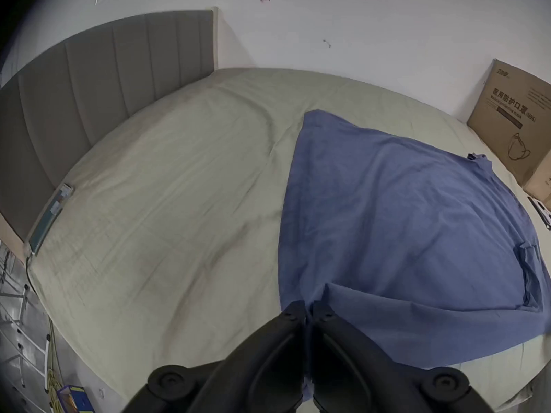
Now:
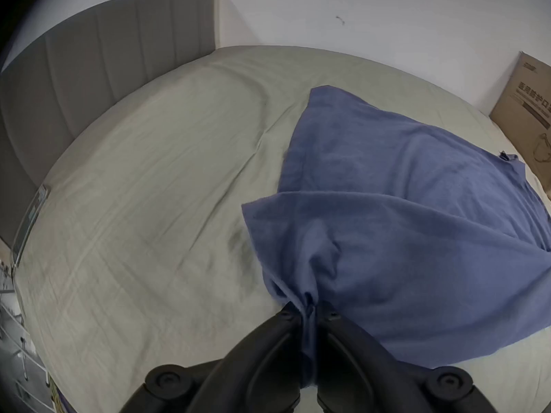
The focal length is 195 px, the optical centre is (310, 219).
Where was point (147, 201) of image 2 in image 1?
[190, 192]
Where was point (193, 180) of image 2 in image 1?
[226, 178]
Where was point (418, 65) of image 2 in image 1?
[397, 81]
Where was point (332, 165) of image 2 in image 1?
[323, 168]
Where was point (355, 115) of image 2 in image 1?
[339, 132]
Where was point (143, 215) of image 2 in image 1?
[188, 202]
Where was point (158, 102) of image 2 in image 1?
[176, 119]
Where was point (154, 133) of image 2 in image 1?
[181, 144]
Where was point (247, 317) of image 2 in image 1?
[274, 258]
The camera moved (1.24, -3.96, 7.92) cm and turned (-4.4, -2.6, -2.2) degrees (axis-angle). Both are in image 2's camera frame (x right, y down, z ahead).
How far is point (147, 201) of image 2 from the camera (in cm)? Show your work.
Same point in image 1: (190, 192)
Lens distortion: too large to triangulate
Depth by eye ≈ 14.3 cm
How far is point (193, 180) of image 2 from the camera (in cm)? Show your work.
Same point in image 1: (226, 178)
Lens distortion: too large to triangulate
Depth by eye ≈ 16.2 cm
